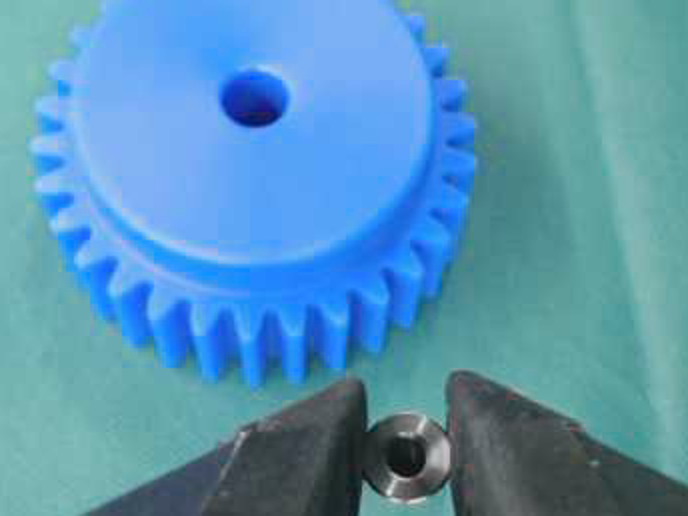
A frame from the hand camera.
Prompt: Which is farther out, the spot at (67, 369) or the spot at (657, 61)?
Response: the spot at (657, 61)

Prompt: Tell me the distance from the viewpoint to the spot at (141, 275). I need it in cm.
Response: about 21.1 centimeters

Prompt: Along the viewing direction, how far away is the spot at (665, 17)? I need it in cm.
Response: about 29.5 centimeters

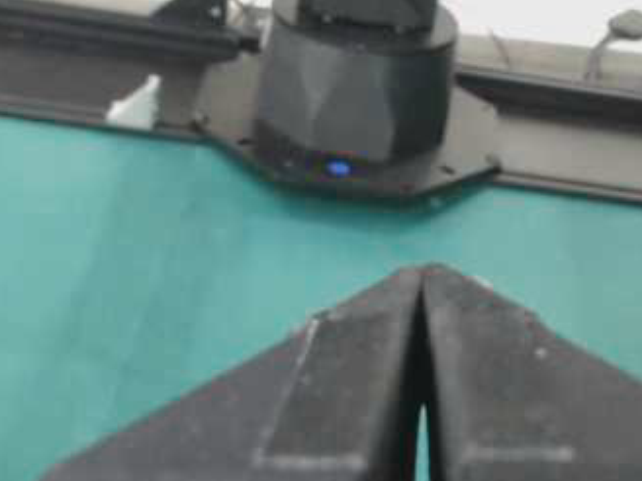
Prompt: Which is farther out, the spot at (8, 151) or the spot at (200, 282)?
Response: the spot at (8, 151)

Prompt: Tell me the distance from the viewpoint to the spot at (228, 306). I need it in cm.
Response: about 66.8 centimeters

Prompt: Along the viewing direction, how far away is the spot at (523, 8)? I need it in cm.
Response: about 121.3 centimeters

